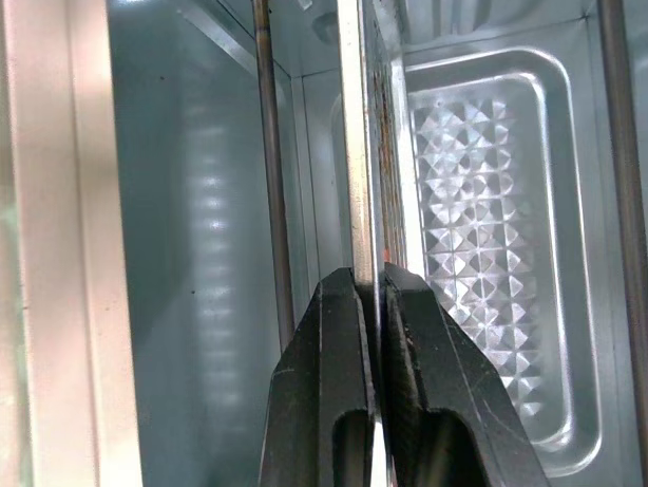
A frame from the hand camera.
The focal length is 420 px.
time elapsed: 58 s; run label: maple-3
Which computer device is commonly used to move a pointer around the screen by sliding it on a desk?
A mouse
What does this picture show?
A black gripper holds a thin metal edge inside a shiny metal box that looks like a small oven.
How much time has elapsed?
58 seconds
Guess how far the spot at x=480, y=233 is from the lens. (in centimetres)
25.4 cm
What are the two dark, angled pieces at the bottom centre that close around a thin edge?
Gripper fingers
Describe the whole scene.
A black gripper is holding the edge of a thin, shiny metal piece inside what looks like a small metal oven. Dark rods run along the inside, and a shiny panel with a raised diamond-like pattern is on the right. A pale metal bar runs along the left side.
